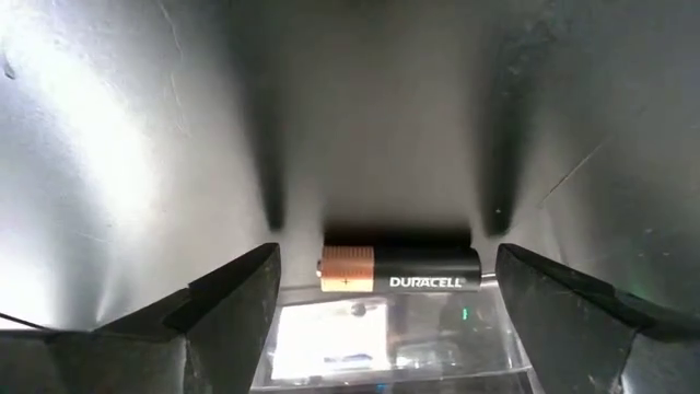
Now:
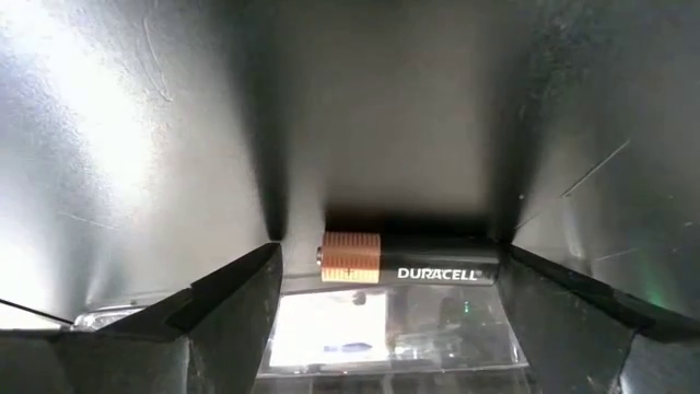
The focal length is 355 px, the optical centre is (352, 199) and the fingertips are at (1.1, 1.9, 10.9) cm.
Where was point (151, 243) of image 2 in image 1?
[157, 257]
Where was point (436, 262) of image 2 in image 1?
[425, 271]
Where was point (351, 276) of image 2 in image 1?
[348, 286]
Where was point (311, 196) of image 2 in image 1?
[309, 212]
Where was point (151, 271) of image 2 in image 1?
[157, 285]
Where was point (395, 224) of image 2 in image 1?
[387, 239]
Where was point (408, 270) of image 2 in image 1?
[399, 279]
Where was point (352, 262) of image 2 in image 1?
[349, 272]
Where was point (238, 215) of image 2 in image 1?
[240, 224]
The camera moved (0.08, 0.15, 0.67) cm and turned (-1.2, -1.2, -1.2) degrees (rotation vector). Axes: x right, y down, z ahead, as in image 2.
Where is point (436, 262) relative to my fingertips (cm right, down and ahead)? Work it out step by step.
Same point in image 1: (425, 271)
Lens distortion: small
Without the rotation = (425, 271) rotated by (1.2, 1.2, 1.2) degrees = (431, 265)
Shift in x = 431 − 436 = -5 px, too small to triangulate
Estimated depth ≈ 10.0 cm
Right of the camera = (x − centre x) × depth / focal length = (436 − 352) × 10.0 / 355 = 2.4 cm
Down from the camera = (y − centre y) × depth / focal length = (262 − 199) × 10.0 / 355 = 1.8 cm
Offset = (right, down, depth) − fingertips = (2.4, 1.8, 10.0) − (1.1, 1.9, 10.9) = (1.3, -0.1, -0.9) cm
Between the fingers? yes
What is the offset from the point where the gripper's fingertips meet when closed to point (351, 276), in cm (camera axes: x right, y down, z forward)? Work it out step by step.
Same point in image 1: (348, 286)
Lens distortion: small
Without the rotation = (348, 286) rotated by (1.2, 1.2, 1.2) degrees = (354, 278)
Shift in x = 354 − 351 = 3 px, too small to triangulate
Estimated depth ≈ 10.0 cm
Right of the camera = (x − centre x) × depth / focal length = (351 − 352) × 10.0 / 355 = 0.0 cm
Down from the camera = (y − centre y) × depth / focal length = (276 − 199) × 10.0 / 355 = 2.2 cm
Offset = (right, down, depth) − fingertips = (0.0, 2.2, 10.0) − (1.1, 1.9, 10.9) = (-1.1, 0.3, -0.9) cm
Between the fingers? yes
